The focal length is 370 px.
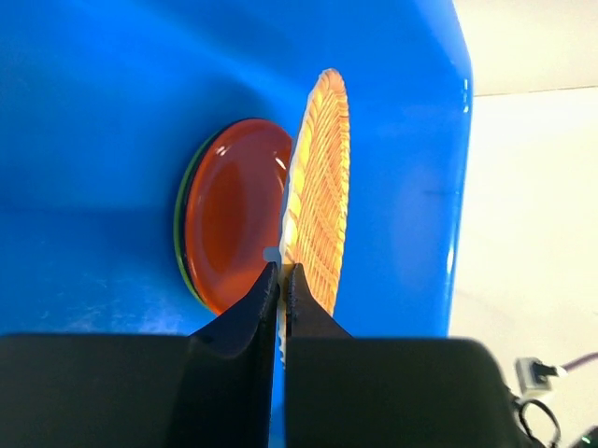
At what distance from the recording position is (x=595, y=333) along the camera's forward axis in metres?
0.61

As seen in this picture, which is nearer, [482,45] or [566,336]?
[482,45]

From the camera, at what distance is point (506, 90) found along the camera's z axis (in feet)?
2.09

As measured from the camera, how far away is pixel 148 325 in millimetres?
235

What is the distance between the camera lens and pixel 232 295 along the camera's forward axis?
0.897 feet

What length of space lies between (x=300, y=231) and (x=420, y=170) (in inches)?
8.76

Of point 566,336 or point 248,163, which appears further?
point 566,336

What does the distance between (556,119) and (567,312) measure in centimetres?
33.4

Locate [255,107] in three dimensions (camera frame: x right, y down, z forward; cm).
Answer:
(-3.5, -9.7, 29.9)

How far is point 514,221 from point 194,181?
629mm

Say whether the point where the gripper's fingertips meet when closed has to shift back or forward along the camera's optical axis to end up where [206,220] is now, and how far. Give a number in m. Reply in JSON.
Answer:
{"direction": "forward", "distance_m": 0.098}

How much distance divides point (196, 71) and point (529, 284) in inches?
26.45

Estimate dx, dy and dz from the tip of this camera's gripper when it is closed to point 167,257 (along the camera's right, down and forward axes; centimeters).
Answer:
(-8.1, 0.3, 9.3)

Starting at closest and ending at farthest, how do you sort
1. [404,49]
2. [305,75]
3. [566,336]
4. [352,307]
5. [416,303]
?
[404,49]
[305,75]
[416,303]
[352,307]
[566,336]

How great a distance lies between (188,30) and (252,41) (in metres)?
0.04

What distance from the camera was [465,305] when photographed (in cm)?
72.3

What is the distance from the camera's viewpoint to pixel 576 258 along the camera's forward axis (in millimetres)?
618

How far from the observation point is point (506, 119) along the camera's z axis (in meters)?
0.66

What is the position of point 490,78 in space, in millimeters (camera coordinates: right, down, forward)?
(310, -241, 589)

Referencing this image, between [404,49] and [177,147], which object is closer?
[177,147]

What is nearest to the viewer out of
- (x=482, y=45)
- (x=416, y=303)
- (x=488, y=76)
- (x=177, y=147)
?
(x=177, y=147)

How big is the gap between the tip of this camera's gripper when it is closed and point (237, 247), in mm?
134

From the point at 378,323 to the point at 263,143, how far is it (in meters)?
0.21

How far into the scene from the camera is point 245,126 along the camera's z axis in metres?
0.27

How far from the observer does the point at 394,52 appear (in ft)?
0.87

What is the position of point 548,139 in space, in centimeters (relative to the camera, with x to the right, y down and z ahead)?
(43.1, -15.2, 62.8)

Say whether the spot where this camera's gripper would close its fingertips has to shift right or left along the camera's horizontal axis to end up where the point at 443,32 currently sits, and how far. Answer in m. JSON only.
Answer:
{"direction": "right", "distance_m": 0.105}
